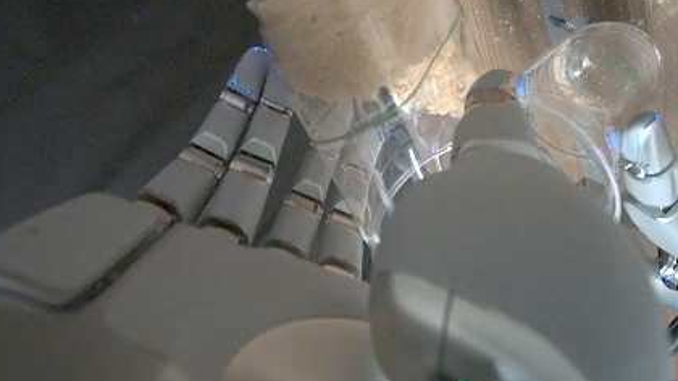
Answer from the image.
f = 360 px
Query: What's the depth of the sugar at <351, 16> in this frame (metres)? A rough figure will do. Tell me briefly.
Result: It's about 0.09 metres away.
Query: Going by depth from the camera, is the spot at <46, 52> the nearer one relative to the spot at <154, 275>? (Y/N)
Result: N
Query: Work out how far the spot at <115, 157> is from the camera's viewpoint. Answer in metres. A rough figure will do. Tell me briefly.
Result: Estimated at 0.37 metres.
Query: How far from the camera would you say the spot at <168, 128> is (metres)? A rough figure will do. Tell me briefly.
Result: Close to 0.40 metres.
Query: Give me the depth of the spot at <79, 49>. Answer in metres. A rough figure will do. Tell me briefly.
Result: Estimated at 0.35 metres.
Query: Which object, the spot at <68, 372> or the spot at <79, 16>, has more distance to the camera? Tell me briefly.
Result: The spot at <79, 16>.
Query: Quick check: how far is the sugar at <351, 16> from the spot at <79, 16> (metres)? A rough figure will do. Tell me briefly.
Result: It comes to 0.39 metres.
